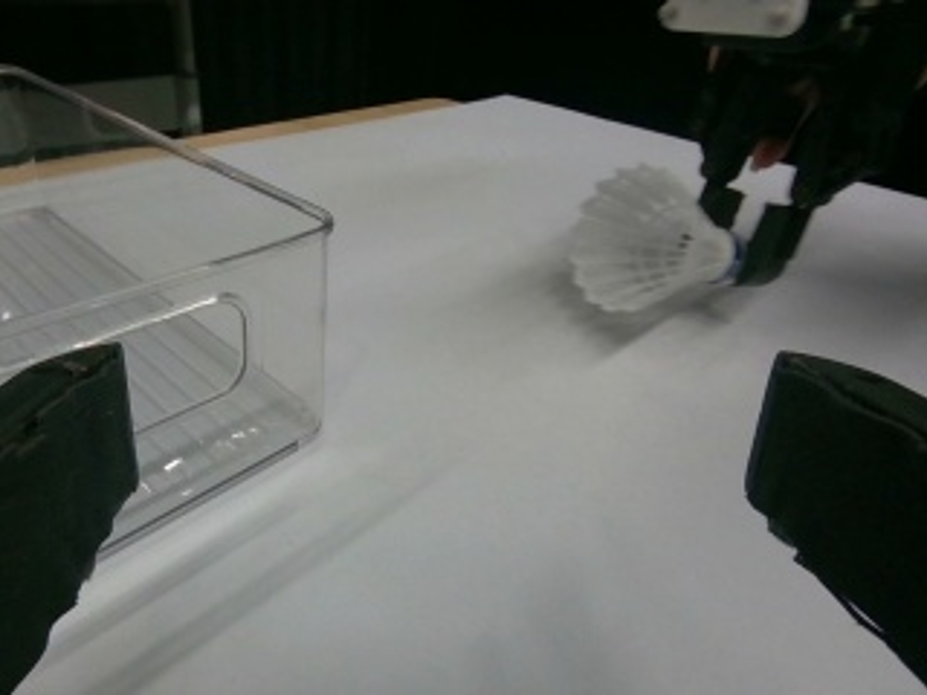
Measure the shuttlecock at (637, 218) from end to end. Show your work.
True span ≈ 6.3 cm
Edge pixels: (619, 168), (667, 296)
Span in the image = √((667 - 619)² + (296 - 168)²) = 137 px
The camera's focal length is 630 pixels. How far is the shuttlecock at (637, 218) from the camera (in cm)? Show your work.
Depth = focal length · true span / span in the image = 630 · 6.3 / 137 = 29.0 cm
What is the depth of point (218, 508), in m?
0.19
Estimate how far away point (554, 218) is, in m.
0.41
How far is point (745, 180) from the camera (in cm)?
50.0
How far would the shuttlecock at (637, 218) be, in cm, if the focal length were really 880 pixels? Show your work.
Depth = focal length · true span / span in the image = 880 · 6.3 / 137 = 40.5 cm
